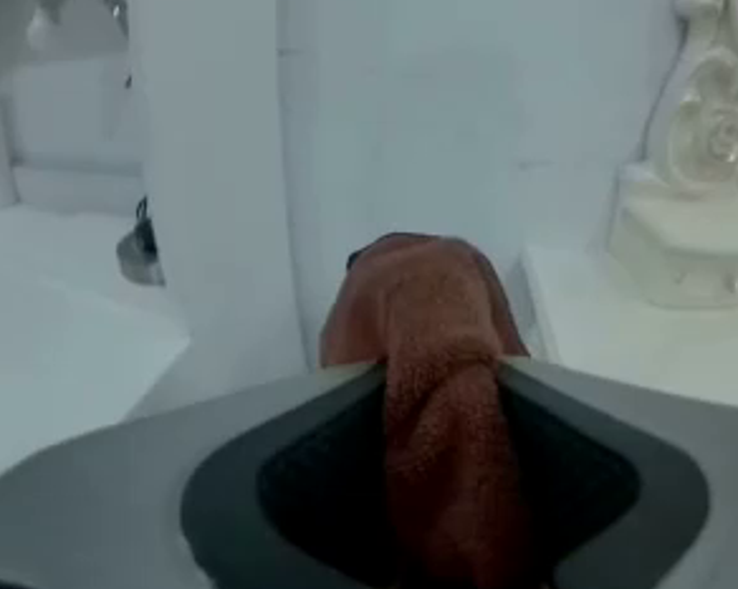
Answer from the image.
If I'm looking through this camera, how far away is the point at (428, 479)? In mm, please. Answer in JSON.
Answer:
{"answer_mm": 101}
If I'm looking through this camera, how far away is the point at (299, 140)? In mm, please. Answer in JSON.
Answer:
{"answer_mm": 502}
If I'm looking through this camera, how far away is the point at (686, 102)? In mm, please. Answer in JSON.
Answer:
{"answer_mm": 317}
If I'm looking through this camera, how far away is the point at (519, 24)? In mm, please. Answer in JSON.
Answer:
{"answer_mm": 353}
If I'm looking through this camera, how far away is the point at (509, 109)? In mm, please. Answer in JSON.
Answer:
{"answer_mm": 416}
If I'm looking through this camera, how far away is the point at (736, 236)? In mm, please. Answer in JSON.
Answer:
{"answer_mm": 309}
